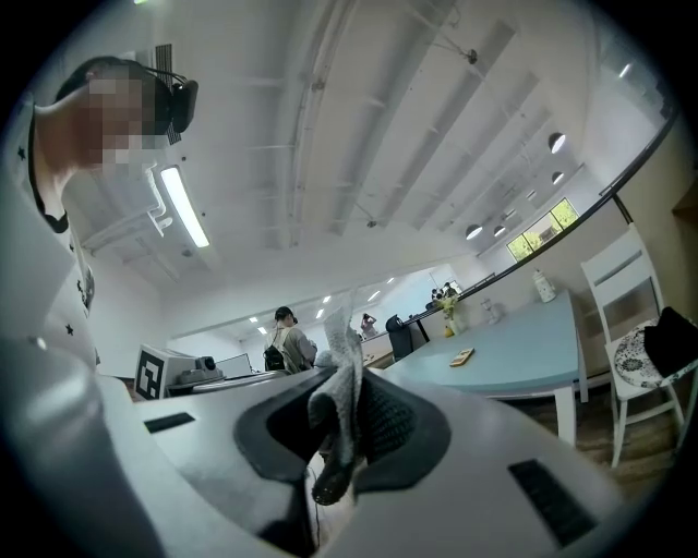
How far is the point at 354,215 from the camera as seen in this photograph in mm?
3540

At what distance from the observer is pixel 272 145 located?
1634 mm

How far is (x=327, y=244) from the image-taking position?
3626mm

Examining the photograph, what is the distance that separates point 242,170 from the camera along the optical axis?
177.4 cm

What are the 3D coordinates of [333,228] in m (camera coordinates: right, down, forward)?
(-0.394, -1.262, 3.736)

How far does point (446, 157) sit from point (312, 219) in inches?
135.04

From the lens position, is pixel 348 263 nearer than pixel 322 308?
Yes

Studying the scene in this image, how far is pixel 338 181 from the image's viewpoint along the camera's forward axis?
8.895 feet

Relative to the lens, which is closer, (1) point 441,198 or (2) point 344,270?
(2) point 344,270

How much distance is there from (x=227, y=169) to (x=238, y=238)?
1273 millimetres

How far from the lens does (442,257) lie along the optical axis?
4758mm

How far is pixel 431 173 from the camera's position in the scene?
3330mm

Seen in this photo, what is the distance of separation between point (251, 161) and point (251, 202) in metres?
0.66

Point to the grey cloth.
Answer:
[347,375]

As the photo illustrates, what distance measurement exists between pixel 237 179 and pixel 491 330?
315.9cm

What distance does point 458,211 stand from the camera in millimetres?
4621

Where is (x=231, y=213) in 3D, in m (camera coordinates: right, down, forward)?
(-1.901, -1.114, 2.207)

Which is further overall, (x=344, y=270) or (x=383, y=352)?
(x=344, y=270)
